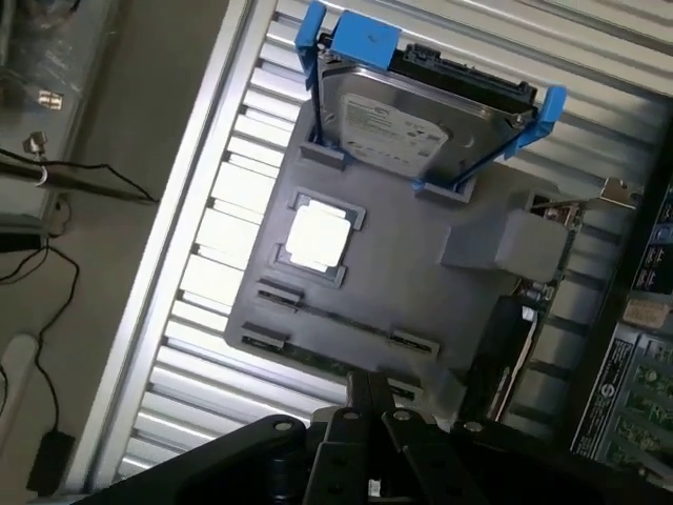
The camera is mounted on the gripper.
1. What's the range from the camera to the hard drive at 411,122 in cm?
By my estimate, the hard drive at 411,122 is 21.6cm from the camera.
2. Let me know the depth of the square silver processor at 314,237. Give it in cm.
Relative to the camera, the square silver processor at 314,237 sits at a depth of 31.4cm.
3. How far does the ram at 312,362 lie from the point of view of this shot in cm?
The z-distance from the camera to the ram at 312,362 is 31.2cm.
